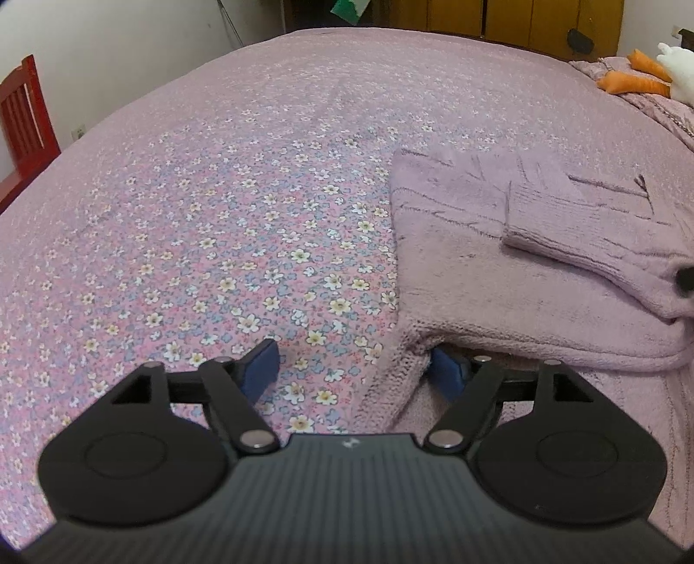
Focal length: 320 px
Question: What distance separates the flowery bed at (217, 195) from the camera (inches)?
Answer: 9.5 inches from the camera.

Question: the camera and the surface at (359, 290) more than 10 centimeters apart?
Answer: Yes.

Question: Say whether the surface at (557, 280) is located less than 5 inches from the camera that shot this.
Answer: No.

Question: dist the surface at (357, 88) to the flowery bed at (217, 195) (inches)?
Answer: The distance is about 12.0 inches.

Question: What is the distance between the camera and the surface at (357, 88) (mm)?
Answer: Somewhere near 425 millimeters.

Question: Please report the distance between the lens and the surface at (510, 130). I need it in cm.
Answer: I'd estimate 32.9 centimeters.

